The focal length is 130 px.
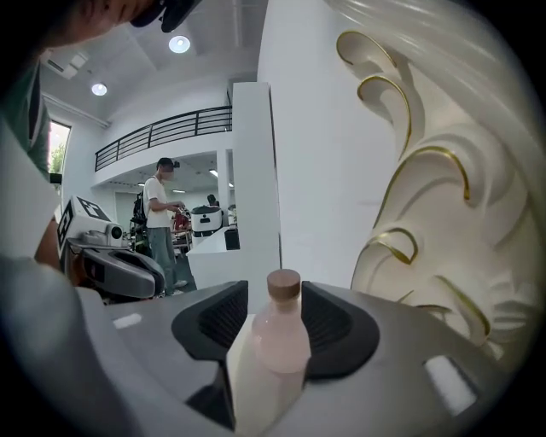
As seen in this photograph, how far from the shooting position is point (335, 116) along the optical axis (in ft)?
0.460

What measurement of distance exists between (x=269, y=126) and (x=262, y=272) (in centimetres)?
89.6

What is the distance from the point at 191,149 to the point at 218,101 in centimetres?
163.1

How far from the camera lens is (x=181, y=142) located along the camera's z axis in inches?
95.18

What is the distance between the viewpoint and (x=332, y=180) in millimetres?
182

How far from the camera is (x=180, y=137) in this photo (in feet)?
8.200

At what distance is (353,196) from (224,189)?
2748 mm

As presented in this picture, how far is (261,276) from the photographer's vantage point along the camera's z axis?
0.770m

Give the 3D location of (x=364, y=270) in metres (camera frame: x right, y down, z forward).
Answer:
(0.087, 0.051, 0.103)

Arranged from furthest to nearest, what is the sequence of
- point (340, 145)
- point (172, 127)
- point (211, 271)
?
point (172, 127), point (211, 271), point (340, 145)

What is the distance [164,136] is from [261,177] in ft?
12.278

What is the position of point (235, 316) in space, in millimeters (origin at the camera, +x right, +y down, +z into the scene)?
(-28, 73, 79)

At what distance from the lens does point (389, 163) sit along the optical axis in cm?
7.7

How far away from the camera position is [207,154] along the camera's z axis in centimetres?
258.3

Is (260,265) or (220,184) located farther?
(220,184)

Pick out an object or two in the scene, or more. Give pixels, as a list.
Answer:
- pale pink bottle (279, 341)

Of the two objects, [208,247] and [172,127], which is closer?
[208,247]

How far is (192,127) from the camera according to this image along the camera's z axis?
251.1 cm
